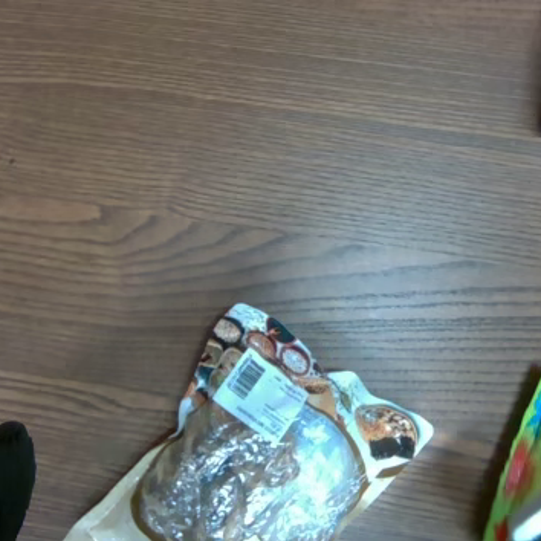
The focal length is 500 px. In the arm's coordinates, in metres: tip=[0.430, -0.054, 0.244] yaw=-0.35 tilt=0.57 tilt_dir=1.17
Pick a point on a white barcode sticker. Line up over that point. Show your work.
White barcode sticker: pixel (260, 396)
Spot straight below the gripper: (276, 368)
Error right in the picture ≈ -0.010 m
Error up in the picture ≈ -0.016 m
Picture right, in the arm's axes = (cos(yaw), sin(yaw)) = (cos(-0.35), sin(-0.35)) = (0.939, -0.343)
Picture up, in the arm's axes = (-sin(yaw), cos(yaw)) = (0.343, 0.939)
Move = error right × picture right + error up × picture up = -0.010 × (0.939, -0.343) + (-0.016) × (0.343, 0.939) = (-0.015, -0.012) m
New position = tip + move = (0.430, -0.054) + (-0.015, -0.012) = (0.415, -0.066) m
Distance to move = √((-0.015)² + (-0.012)²) = 0.019 m
Lined up to begin with (within 0.02 m)? 0.019 < 0.02, so yes
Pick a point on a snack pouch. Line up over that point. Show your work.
Snack pouch: pixel (288, 450)
Spot straight below the gripper: (276, 368)
Error right in the picture ≈ 0.007 m
Error up in the picture ≈ -0.049 m
Picture right, in the arm's axes = (cos(yaw), sin(yaw)) = (cos(-0.35), sin(-0.35)) = (0.939, -0.343)
Picture up, in the arm's axes = (-sin(yaw), cos(yaw)) = (0.343, 0.939)
Move = error right × picture right + error up × picture up = 0.007 × (0.939, -0.343) + (-0.049) × (0.343, 0.939) = (-0.010, -0.048) m
New position = tip + move = (0.430, -0.054) + (-0.010, -0.048) = (0.420, -0.102) m
Distance to move = √((-0.010)² + (-0.048)²) = 0.049 m
Lined up to begin with (within 0.02 m)? 0.049 ≥ 0.02, so no
